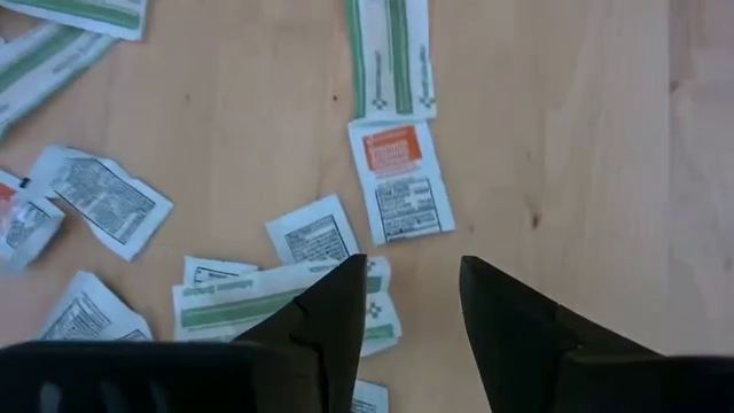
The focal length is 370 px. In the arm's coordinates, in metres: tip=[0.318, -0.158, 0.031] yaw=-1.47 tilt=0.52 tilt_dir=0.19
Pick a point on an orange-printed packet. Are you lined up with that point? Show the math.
Orange-printed packet: pixel (406, 199)
Where the gripper would land: (401, 273)
Gap right in the image ≈ 0.003 m
Gap up in the image ≈ 0.029 m
Image right, in the arm's axes = (cos(yaw), sin(yaw)) = (cos(-1.47), sin(-1.47)) = (0.101, -0.995)
Image up, in the arm's axes = (-sin(yaw), cos(yaw)) = (0.995, 0.101)
Move = gap right × image right + gap up × image up = 0.003 × (0.101, -0.995) + 0.029 × (0.995, 0.101) = (0.029, 0.000) m
Goal = tip + move = (0.318, -0.158) + (0.029, 0.000) = (0.347, -0.158) m
Distance to move = √(0.029² + 0.000²) = 0.029 m
Lined up (within 0.02 m)? 0.029 ≥ 0.02, so no
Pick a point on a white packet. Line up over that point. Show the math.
White packet: pixel (312, 234)
Where the gripper would land: (401, 273)
Gap right in the image ≈ -0.036 m
Gap up in the image ≈ 0.016 m
Image right, in the arm's axes = (cos(yaw), sin(yaw)) = (cos(-1.47), sin(-1.47)) = (0.101, -0.995)
Image up, in the arm's axes = (-sin(yaw), cos(yaw)) = (0.995, 0.101)
Move = gap right × image right + gap up × image up = -0.036 × (0.101, -0.995) + 0.016 × (0.995, 0.101) = (0.012, 0.037) m
Goal = tip + move = (0.318, -0.158) + (0.012, 0.037) = (0.330, -0.121) m
Distance to move = √(0.012² + 0.037²) = 0.039 m
Lined up before the move (within 0.02 m)? 0.039 ≥ 0.02, so no
